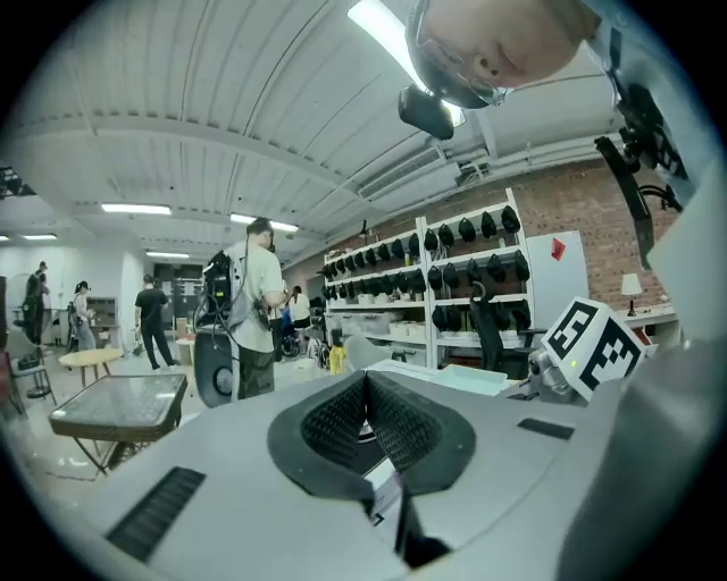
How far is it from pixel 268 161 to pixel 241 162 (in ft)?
1.815

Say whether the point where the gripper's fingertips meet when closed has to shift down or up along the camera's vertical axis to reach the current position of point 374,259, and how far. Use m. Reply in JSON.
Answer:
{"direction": "up", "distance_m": 0.472}

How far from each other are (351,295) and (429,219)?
5.787 feet

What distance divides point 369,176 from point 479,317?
8.038 feet

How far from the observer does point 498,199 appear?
1.817 m

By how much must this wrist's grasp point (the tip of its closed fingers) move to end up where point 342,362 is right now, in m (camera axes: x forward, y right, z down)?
(0.391, -0.069, 0.176)

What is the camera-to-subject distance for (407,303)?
6.925 ft

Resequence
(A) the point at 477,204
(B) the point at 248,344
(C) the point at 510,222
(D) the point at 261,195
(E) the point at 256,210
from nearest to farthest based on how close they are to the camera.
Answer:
(B) the point at 248,344 → (C) the point at 510,222 → (A) the point at 477,204 → (D) the point at 261,195 → (E) the point at 256,210

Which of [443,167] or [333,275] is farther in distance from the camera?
[333,275]

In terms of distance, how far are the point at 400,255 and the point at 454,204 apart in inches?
47.99

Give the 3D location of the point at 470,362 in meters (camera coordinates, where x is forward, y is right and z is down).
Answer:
(1.855, 1.356, 0.939)

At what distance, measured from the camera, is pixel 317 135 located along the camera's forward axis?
1.574 m

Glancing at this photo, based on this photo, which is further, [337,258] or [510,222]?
[337,258]

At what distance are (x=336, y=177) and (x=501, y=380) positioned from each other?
278.0cm

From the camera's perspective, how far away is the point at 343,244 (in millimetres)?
4015

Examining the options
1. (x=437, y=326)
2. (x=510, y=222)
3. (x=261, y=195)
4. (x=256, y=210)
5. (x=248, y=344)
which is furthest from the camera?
(x=256, y=210)

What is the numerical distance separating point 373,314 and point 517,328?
1.750 m

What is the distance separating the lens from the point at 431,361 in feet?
5.955

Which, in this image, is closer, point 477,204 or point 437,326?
point 437,326

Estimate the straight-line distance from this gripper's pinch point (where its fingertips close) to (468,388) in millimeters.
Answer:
478

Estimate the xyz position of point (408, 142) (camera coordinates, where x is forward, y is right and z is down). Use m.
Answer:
(1.710, 0.563, -1.790)

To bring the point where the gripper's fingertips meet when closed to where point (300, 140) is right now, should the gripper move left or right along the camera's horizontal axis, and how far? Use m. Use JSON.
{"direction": "left", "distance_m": 0.741}

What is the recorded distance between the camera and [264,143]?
1500 mm

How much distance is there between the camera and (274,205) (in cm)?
293.2

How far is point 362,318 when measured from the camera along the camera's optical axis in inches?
100.99

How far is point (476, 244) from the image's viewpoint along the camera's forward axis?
200.3cm

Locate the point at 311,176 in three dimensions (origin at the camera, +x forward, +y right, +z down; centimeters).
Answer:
(202.3, -67.5, -149.2)
